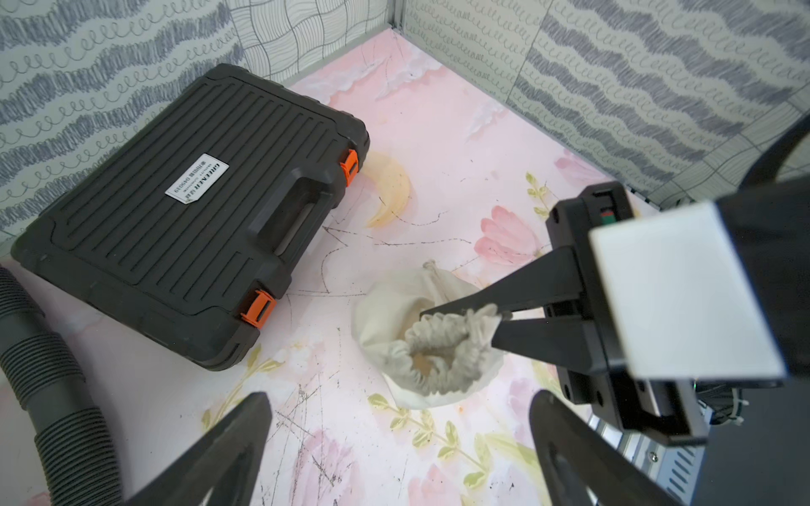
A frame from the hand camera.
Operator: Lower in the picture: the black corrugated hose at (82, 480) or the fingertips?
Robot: the black corrugated hose at (82, 480)
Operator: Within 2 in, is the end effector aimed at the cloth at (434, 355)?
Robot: yes
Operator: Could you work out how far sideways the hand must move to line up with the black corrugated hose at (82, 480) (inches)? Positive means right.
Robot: -11.7
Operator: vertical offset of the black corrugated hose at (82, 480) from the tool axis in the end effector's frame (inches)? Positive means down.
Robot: 8.5
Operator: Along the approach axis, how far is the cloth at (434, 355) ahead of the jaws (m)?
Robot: 0.037
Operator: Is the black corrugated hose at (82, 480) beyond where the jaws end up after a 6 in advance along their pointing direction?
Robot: no
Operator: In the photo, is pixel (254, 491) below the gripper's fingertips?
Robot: yes
